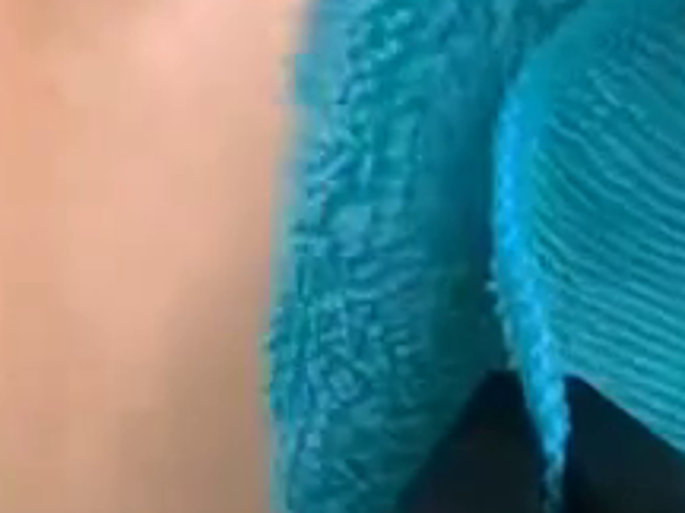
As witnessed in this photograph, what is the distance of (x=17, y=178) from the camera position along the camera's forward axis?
0.546 feet

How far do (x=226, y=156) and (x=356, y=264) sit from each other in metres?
0.083

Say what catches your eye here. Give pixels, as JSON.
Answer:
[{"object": "teal towel", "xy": [515, 346]}]

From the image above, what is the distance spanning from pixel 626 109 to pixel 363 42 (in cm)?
2.8

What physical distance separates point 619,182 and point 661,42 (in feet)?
0.049

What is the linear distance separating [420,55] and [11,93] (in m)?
0.100

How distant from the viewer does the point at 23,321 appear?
15.3 centimetres

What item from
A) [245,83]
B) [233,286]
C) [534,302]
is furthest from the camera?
[245,83]

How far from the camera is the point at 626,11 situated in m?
0.098

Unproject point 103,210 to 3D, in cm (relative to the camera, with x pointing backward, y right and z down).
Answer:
(-16.8, -3.8, -0.7)

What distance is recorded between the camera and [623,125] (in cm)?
10.4

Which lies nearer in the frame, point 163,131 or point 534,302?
point 534,302

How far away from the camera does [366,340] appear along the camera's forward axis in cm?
10.6

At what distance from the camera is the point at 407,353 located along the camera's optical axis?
105 millimetres

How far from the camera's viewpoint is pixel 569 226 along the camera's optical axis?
10.6 centimetres

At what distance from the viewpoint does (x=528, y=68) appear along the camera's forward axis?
98 mm

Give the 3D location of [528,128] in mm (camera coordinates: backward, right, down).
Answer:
(-100, 18, -12)
